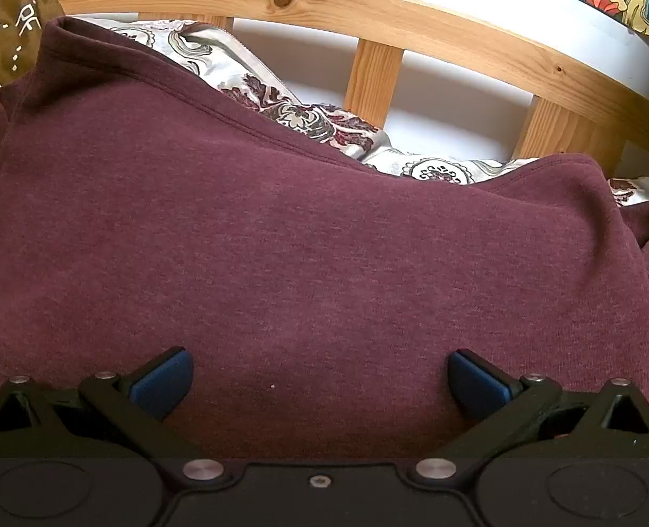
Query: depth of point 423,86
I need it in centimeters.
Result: 38.1 centimeters.
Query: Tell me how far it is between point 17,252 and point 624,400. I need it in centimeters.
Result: 24.7 centimeters.
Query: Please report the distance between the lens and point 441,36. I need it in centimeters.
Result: 32.5 centimeters.
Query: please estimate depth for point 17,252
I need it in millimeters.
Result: 160 millimeters.
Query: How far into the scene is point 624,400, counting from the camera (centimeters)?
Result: 6.8 centimeters.
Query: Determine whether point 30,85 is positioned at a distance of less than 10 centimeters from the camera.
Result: No.
